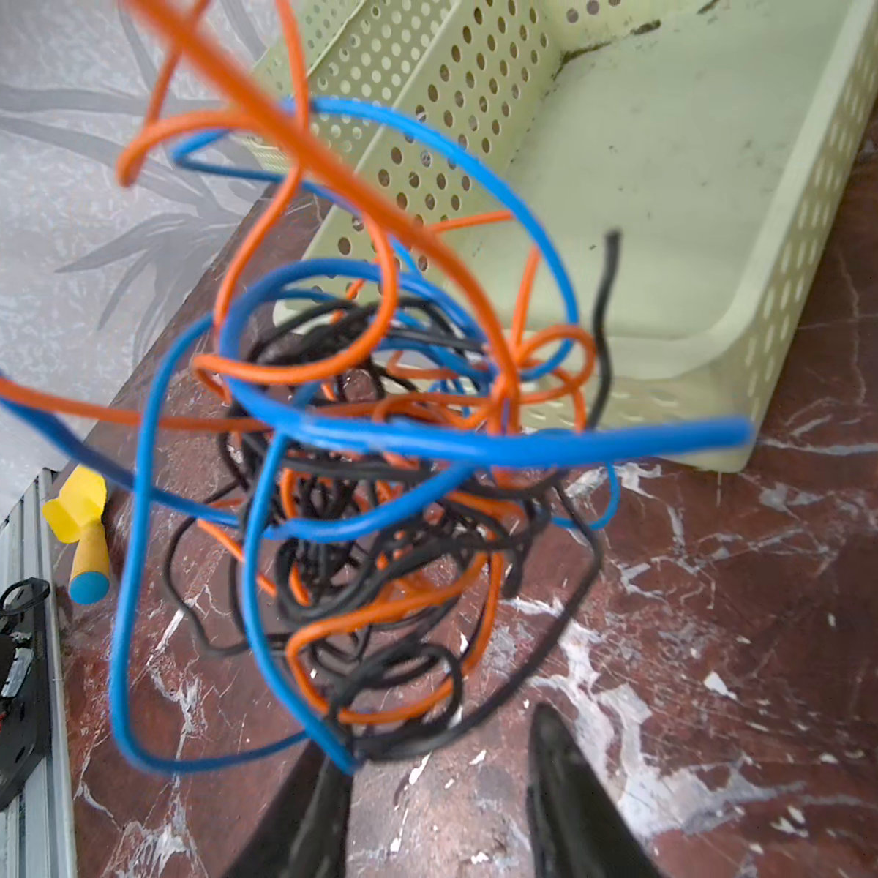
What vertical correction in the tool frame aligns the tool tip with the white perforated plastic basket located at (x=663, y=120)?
Up by 0.113 metres.
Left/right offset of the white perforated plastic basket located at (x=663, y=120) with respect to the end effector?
Right by 0.128 metres.
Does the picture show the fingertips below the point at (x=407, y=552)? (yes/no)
Yes.
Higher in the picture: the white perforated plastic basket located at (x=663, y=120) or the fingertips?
The white perforated plastic basket located at (x=663, y=120).
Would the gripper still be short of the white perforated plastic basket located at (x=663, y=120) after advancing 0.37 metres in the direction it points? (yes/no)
No.
